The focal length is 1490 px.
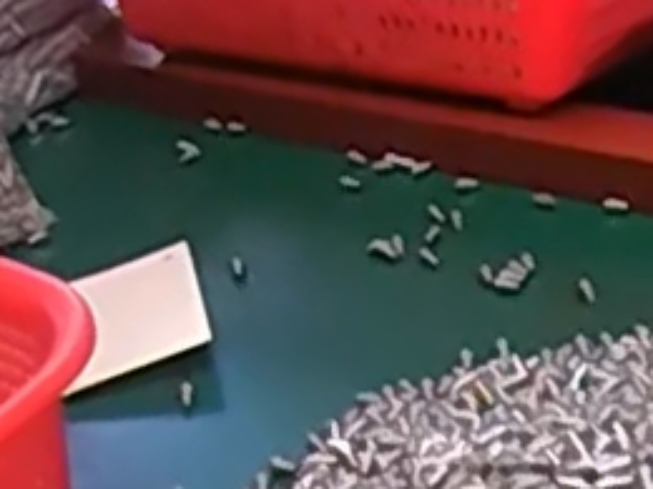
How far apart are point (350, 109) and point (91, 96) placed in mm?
166

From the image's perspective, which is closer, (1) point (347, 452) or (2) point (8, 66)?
(1) point (347, 452)

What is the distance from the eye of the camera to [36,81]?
77.4 cm

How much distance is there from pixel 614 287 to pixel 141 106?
30.1 cm

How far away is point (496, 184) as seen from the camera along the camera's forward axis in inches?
25.52

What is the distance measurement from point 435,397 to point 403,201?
0.525ft

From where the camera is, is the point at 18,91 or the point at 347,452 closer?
the point at 347,452

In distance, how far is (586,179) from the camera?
62.6cm

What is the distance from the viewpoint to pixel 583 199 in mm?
624

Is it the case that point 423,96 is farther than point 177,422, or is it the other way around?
point 423,96

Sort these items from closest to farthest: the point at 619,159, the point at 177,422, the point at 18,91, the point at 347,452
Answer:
the point at 347,452 → the point at 177,422 → the point at 619,159 → the point at 18,91

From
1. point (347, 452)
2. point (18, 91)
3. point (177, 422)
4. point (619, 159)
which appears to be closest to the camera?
point (347, 452)

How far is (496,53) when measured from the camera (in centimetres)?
63.7

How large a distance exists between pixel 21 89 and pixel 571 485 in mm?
449

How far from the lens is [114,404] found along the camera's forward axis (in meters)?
0.546

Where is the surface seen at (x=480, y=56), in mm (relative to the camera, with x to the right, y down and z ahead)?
(67, -82, 645)

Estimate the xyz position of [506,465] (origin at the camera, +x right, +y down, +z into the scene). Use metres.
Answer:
(0.051, 0.063, 0.425)

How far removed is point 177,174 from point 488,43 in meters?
0.170

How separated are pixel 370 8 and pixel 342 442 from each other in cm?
24.7

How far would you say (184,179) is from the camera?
71.5 centimetres

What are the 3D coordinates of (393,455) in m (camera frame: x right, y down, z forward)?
(0.021, 0.067, 0.474)

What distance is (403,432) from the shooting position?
48.8 cm

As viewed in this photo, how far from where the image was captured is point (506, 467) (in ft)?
1.395
